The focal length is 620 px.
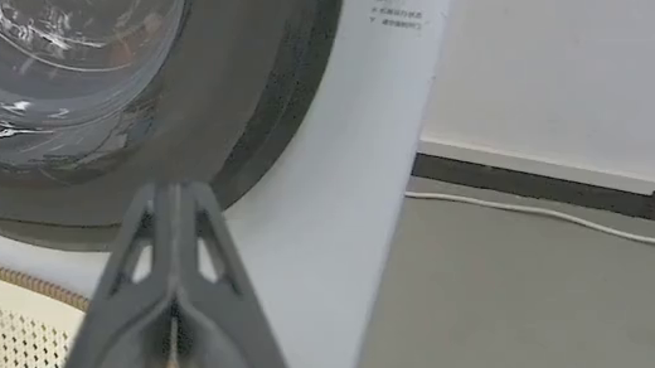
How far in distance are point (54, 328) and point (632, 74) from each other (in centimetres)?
81.9

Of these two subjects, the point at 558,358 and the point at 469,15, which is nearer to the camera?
the point at 558,358

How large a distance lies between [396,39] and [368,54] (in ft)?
0.062

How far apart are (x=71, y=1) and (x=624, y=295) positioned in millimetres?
795

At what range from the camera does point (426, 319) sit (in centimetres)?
83.4

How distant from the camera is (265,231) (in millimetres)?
493

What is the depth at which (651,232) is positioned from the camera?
103.6 centimetres

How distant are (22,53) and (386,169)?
312 mm

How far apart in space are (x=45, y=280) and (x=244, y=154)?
12.06 inches

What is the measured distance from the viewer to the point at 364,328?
0.535 metres

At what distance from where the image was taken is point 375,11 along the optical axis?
38.6cm

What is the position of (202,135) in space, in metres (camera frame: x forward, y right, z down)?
(0.409, -0.083, -0.032)

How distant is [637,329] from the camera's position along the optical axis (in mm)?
877

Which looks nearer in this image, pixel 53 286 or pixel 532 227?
pixel 53 286

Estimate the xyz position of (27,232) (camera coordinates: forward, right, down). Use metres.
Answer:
(0.484, -0.251, 0.043)

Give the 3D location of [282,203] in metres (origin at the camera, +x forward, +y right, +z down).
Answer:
(0.476, -0.034, 0.015)

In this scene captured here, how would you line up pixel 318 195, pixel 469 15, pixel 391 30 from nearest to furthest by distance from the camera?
pixel 391 30 → pixel 318 195 → pixel 469 15

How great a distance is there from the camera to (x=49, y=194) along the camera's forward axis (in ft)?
1.499

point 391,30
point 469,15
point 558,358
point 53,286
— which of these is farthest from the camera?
point 469,15

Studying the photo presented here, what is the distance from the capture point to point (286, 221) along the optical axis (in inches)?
19.04

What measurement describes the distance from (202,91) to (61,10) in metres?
0.159

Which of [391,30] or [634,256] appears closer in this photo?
[391,30]

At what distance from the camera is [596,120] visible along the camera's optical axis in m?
0.994
